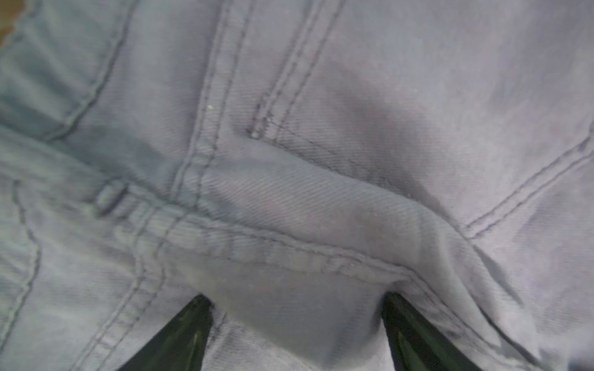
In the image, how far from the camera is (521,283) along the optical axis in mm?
92

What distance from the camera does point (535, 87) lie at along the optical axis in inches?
3.14

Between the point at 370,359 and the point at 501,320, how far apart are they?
0.195ft

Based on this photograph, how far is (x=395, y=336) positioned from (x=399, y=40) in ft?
0.351

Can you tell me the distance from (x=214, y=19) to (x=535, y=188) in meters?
0.140

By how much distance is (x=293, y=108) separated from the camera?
81 millimetres

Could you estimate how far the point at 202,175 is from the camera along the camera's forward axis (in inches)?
3.25

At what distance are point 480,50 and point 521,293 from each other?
3.88 inches

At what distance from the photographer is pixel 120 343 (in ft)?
0.300

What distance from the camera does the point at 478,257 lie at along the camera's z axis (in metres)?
0.088

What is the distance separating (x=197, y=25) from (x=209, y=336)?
11.8cm

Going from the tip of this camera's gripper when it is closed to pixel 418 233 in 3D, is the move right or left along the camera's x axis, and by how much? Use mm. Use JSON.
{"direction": "right", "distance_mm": 49}

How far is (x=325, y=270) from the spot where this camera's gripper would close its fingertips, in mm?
21

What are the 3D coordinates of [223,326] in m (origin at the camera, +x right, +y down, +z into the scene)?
(-0.033, 0.061, 0.095)

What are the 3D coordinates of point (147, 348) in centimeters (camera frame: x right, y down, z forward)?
(-4.5, 4.7, 6.3)

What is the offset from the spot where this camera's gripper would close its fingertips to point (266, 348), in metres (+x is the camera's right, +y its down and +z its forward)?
(-0.014, 0.021, 0.001)

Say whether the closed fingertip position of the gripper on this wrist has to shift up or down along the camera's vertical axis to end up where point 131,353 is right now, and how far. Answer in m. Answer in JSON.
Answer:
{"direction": "down", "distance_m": 0.022}

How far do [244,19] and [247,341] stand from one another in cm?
12.6

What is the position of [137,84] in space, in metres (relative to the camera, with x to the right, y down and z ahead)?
(-0.058, -0.034, 0.076)

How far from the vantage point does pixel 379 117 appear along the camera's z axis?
3.21 inches

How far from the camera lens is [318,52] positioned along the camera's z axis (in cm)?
7.6

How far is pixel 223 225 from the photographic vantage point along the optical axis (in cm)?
8.4
